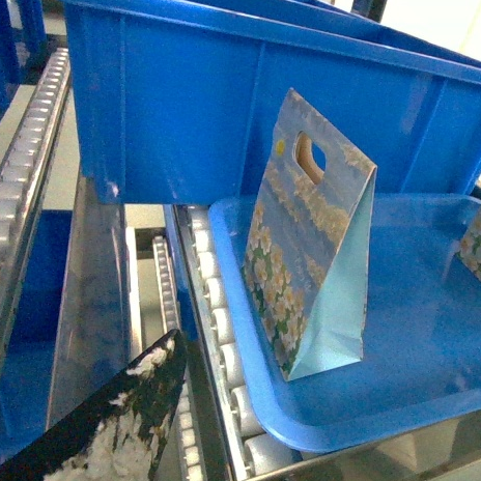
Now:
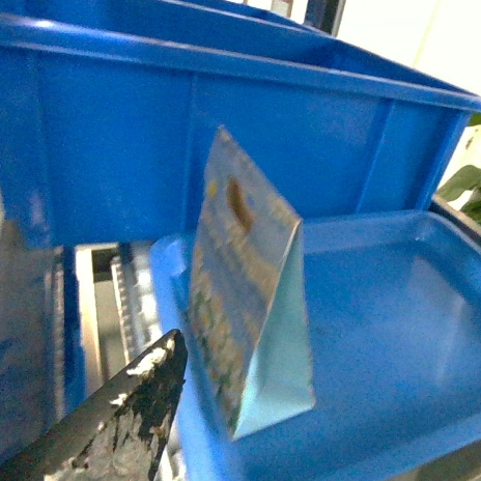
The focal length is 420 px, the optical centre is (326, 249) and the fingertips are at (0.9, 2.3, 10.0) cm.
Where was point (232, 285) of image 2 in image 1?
[297, 235]
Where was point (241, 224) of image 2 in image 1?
[308, 177]
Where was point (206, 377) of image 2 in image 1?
[262, 326]
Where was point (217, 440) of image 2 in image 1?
[273, 379]
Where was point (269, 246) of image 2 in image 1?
[341, 191]
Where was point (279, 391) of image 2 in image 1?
[332, 340]
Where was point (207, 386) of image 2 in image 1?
[264, 332]
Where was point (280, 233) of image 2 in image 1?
[355, 177]
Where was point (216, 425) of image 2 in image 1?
[272, 366]
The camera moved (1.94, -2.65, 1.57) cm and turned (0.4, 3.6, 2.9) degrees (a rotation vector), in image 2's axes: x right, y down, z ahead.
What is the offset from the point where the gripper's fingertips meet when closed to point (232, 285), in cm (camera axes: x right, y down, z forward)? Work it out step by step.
Same point in image 1: (297, 235)
Lens distortion: small
Without the rotation = (297, 235) rotated by (-0.4, -3.6, -2.9) degrees = (270, 240)
Disparity in y = 240 - 285 = -45 px
Pixels from centre = 240 - 249 = -9 px
Depth = (focal length * move down - pixels from centre * move ahead) / disparity = (420 * (-2.65) - (-9) * 1.57) / (-45) = (-1113 - (-14.13)) / (-45) = -1098.87 / (-45) = 24.4 cm
Right of the camera = (x - centre x) * depth / focal length = (232 - 326) * 24.4 / 420 = -5.5 cm
Down from the camera = (y - centre y) * depth / focal length = (285 - 249) * 24.4 / 420 = 2.1 cm
Offset = (right, down, depth) - fingertips = (-5.5, 2.1, 24.4) - (0.9, 2.3, 10.0) = (-6.4, -0.2, 14.4) cm
Is that point where the fingertips would close? no
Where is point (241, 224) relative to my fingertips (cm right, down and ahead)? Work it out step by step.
Same point in image 1: (308, 177)
Lens distortion: small
Without the rotation = (308, 177) rotated by (-0.4, -3.6, -2.9) degrees = (278, 181)
Disparity in y = 181 - 224 = -43 px
Pixels from centre = 181 - 249 = -68 px
Depth = (focal length * move down - pixels from centre * move ahead) / disparity = (420 * (-2.65) - (-68) * 1.57) / (-43) = (-1113 - (-106.76)) / (-43) = -1006.24 / (-43) = 23.4 cm
Right of the camera = (x - centre x) * depth / focal length = (241 - 326) * 23.4 / 420 = -4.7 cm
Down from the camera = (y - centre y) * depth / focal length = (224 - 249) * 23.4 / 420 = -1.4 cm
Offset = (right, down, depth) - fingertips = (-4.7, -1.4, 23.4) - (0.9, 2.3, 10.0) = (-5.6, -3.7, 13.4) cm
Is that point where the fingertips would close? no
